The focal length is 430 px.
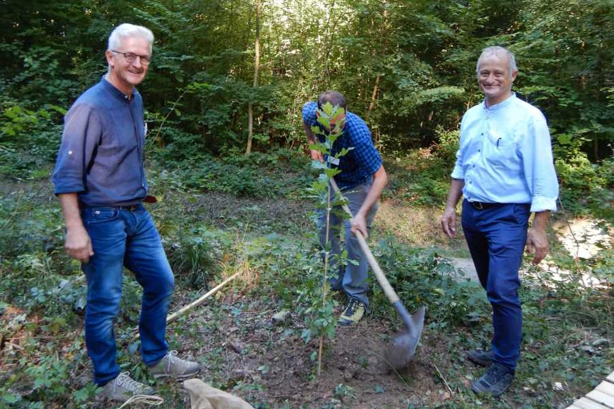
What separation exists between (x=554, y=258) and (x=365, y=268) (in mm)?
2176

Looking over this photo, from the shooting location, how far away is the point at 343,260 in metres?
2.52

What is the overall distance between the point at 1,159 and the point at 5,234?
18.6 ft

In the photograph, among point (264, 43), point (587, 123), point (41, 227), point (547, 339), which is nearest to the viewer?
point (547, 339)

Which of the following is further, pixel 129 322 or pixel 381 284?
pixel 129 322

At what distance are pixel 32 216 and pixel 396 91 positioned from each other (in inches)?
328

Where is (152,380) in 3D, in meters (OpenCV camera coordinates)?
(-0.93, 1.05, 2.58)

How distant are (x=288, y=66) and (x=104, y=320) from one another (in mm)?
9539

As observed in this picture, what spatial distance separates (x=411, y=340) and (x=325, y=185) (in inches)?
41.7

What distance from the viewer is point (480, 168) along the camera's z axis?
268 centimetres

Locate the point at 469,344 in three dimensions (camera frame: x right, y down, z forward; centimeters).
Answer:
(118, 102, 312)

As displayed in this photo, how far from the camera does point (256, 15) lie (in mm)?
10227

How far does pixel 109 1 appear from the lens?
10914 millimetres

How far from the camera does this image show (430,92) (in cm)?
928

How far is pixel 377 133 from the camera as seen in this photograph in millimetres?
11109

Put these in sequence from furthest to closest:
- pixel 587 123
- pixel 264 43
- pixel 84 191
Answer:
pixel 264 43, pixel 587 123, pixel 84 191

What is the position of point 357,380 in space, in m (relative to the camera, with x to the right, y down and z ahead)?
(0.31, 1.07, 2.63)

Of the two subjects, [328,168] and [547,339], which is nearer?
[328,168]

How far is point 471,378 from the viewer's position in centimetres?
272

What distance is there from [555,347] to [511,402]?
0.79 metres

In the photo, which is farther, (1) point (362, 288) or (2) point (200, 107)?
(2) point (200, 107)

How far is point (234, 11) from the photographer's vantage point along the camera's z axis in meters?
10.3

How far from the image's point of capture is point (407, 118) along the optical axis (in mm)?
11547
